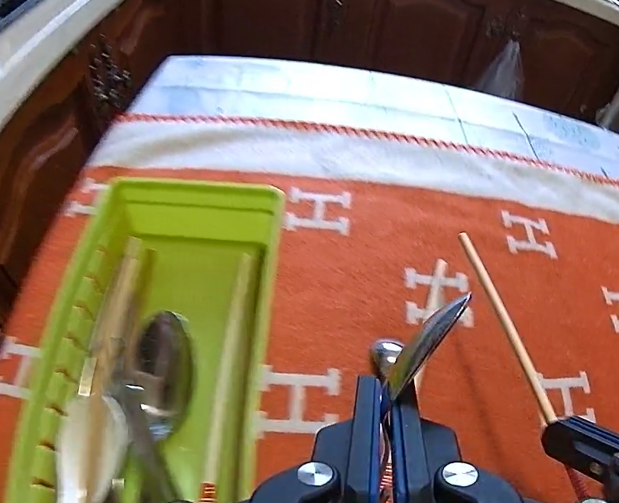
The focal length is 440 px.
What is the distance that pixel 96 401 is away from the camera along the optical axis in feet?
0.628

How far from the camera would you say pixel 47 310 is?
25.1cm

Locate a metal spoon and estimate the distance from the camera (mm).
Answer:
(165,359), 215 mm

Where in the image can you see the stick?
(506, 323)

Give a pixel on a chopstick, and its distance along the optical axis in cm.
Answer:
(229, 359), 24.3 cm

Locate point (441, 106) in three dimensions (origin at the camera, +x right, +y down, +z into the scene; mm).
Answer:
(142, -164, 453)

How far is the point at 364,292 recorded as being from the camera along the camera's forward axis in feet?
0.921

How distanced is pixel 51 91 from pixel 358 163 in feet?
1.102

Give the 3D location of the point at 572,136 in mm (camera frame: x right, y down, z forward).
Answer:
(320, -150, 460)

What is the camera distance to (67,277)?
21.8 centimetres

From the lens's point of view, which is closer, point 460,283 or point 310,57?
point 460,283

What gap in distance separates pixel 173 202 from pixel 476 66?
88.6 cm

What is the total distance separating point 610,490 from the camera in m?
0.109

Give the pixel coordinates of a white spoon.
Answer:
(76, 479)

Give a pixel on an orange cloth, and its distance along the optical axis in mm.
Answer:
(591,252), 325 mm

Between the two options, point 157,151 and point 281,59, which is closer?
point 157,151

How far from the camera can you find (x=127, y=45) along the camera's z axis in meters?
0.581

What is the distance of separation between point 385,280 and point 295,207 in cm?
8.8

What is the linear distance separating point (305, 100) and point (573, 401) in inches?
14.32

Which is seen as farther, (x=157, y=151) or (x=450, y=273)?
(x=157, y=151)

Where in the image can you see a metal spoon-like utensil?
(428, 337)

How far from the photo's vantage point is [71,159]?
18.44 inches

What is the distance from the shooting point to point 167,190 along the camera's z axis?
0.273 m
